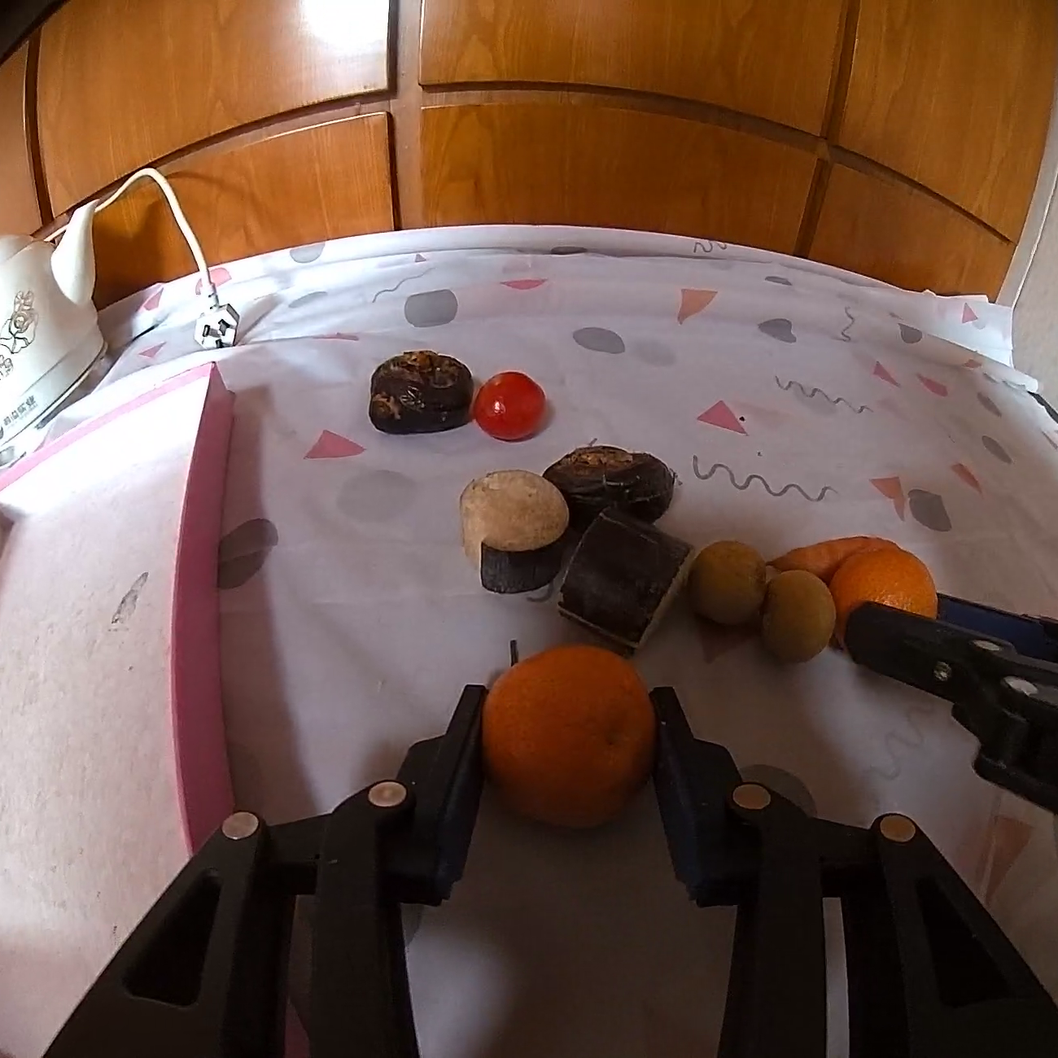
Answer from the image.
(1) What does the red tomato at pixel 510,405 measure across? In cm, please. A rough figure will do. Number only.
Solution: 3
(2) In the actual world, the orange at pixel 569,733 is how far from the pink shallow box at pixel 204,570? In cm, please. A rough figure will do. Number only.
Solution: 12
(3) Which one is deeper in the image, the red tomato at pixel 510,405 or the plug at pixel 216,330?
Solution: plug
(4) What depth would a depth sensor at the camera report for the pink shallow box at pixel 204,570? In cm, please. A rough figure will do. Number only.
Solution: 13
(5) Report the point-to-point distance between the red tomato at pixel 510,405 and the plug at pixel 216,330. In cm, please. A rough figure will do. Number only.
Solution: 23
